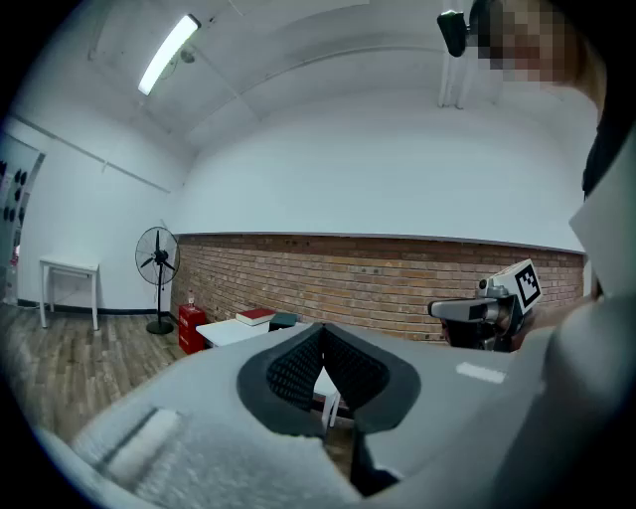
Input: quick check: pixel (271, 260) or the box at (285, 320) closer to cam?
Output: the box at (285, 320)
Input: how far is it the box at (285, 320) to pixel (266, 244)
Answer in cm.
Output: 71.8 centimetres
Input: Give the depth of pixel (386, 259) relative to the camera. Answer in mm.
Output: 980 millimetres
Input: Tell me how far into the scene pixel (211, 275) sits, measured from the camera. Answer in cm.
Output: 153.6 centimetres
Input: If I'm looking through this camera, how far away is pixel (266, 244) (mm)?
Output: 1329 millimetres
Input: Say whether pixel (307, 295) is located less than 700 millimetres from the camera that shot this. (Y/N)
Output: N
